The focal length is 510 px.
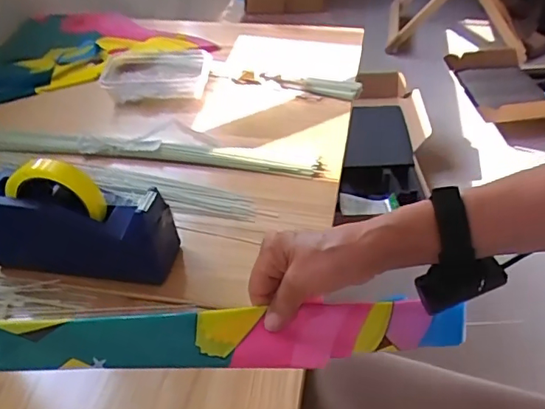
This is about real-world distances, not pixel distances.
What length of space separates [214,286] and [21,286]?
21.9 centimetres

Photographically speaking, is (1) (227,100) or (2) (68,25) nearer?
(1) (227,100)

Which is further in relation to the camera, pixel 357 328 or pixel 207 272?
pixel 207 272

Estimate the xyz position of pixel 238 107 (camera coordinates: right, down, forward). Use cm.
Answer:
(-6.4, -18.4, 97.4)

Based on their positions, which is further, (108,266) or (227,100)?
(227,100)

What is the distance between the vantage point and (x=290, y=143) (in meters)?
0.859

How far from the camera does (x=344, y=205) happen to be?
1.377 metres

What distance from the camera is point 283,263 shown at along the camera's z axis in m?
0.424

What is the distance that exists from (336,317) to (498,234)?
150mm

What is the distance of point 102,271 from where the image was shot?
1.922ft

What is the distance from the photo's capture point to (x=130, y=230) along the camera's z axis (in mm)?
539

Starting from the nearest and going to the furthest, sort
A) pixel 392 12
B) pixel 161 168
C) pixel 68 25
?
1. pixel 161 168
2. pixel 68 25
3. pixel 392 12

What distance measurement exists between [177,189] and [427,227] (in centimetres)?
40.4

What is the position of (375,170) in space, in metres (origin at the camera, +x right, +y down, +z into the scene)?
(0.282, -0.091, 1.387)

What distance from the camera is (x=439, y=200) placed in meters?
0.390

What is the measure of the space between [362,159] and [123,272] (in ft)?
3.993

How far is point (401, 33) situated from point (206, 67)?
4.060 feet

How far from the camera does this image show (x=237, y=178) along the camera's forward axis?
728 millimetres

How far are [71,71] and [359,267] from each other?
803 mm

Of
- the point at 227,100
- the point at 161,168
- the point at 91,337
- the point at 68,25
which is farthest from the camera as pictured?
the point at 68,25

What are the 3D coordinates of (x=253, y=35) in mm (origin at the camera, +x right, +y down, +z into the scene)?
(-41, -369, 1120)

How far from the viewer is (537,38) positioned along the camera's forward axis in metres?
1.879

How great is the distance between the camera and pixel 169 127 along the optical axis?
80.3 cm
